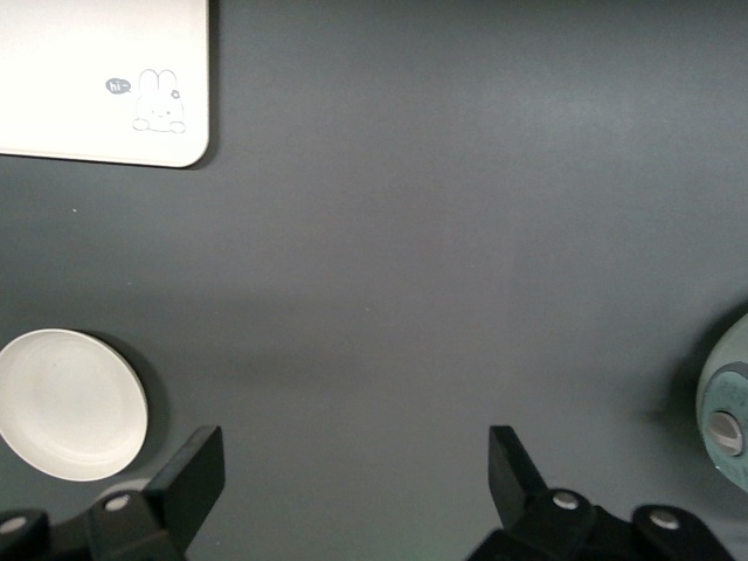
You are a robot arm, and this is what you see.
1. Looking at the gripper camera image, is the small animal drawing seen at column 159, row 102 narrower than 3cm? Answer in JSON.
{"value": false}
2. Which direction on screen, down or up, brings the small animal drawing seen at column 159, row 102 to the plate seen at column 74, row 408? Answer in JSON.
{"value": "down"}
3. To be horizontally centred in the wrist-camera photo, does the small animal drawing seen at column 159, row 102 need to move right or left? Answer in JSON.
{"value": "right"}
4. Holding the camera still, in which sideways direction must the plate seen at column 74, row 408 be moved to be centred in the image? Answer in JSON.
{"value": "right"}
